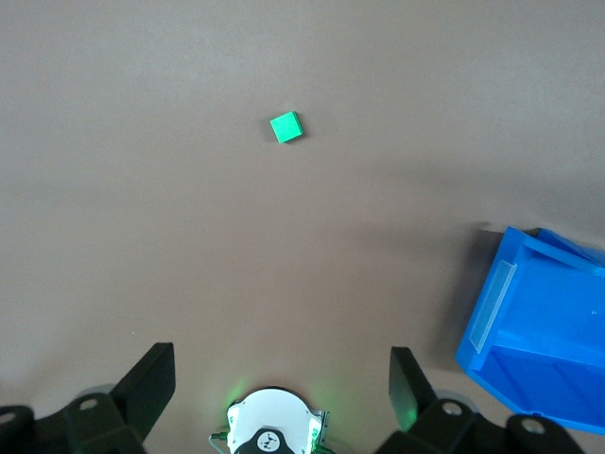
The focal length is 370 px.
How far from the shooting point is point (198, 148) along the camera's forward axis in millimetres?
570

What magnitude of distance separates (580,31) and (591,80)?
2.58 inches

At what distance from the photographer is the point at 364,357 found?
66.3 centimetres

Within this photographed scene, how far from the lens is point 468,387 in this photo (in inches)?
26.17

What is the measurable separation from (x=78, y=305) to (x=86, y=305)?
0.60 inches

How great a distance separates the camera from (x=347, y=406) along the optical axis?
700 mm

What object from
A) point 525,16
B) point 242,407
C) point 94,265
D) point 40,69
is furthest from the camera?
point 242,407

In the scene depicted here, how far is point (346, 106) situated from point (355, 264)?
9.81 inches

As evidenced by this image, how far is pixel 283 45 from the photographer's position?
0.514 meters

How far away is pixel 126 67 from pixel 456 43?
474 millimetres

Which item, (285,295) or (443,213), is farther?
(285,295)

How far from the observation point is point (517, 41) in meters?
0.486

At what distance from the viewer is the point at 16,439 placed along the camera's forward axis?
93 mm

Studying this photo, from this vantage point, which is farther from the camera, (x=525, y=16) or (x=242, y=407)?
(x=242, y=407)

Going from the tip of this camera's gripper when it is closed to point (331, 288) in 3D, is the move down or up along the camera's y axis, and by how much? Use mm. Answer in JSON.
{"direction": "down", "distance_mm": 35}

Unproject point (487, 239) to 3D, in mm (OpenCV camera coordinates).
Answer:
(287, 14, 575)

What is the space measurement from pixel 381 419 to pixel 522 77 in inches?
24.78

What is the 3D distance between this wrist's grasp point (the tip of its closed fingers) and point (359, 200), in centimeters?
43.4

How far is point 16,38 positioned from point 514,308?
0.884 meters

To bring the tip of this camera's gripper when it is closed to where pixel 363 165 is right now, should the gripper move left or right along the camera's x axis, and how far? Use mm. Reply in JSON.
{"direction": "right", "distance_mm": 98}

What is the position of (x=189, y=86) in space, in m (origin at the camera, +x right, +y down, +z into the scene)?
(-0.172, -0.215, 0.541)

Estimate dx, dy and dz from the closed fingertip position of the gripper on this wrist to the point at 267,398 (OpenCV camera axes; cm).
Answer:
(-6.2, 25.6, 52.8)

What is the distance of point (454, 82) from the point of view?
0.509 m

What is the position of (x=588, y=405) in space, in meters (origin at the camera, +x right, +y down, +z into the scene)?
(0.419, 0.258, 0.539)

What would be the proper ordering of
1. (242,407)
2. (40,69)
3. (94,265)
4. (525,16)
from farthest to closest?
(242,407) > (94,265) > (40,69) > (525,16)

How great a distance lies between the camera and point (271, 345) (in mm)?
671

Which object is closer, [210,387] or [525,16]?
[525,16]
